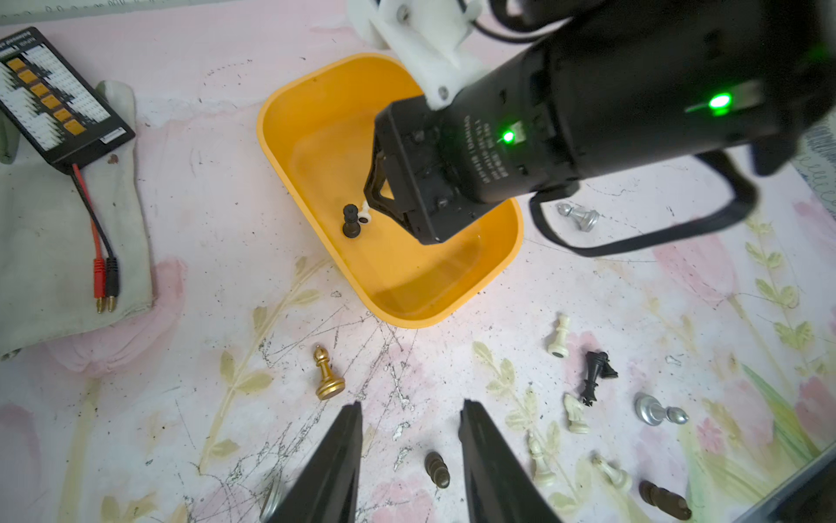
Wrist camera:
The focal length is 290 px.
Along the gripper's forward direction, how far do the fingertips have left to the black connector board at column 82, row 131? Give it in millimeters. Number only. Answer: 227
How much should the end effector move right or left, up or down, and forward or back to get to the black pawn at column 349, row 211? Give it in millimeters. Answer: left 57, then up 0, then forward 192
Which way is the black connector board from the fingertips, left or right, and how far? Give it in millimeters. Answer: left 305
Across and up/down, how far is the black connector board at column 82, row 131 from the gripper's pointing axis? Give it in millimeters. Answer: left 305, then up 60
